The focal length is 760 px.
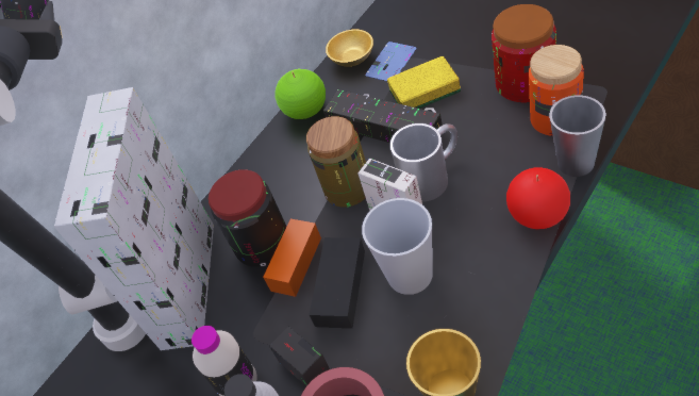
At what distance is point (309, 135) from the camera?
40.23 inches

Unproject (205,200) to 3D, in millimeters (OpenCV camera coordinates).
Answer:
(-220, 4, 1157)

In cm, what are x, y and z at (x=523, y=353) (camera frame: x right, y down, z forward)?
(41.1, 36.7, 181.5)

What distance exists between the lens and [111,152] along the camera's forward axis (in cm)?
83.9

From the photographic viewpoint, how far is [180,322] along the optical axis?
3.123ft

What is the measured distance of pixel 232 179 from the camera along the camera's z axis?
1.002 metres

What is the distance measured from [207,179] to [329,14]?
46.8cm

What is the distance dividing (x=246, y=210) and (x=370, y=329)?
218 mm

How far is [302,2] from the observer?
1.594m

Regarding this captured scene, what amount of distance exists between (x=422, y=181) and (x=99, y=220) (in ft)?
1.446

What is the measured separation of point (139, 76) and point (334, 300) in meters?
0.582

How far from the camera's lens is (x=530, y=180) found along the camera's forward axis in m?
0.964

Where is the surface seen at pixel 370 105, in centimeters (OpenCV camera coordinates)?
(3.2, -14.0, 115.3)

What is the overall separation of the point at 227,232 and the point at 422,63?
0.456m

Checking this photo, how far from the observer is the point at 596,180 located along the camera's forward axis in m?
1.050

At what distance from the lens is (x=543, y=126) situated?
1.079 meters

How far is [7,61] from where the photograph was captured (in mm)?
876

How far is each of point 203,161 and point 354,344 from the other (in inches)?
26.54
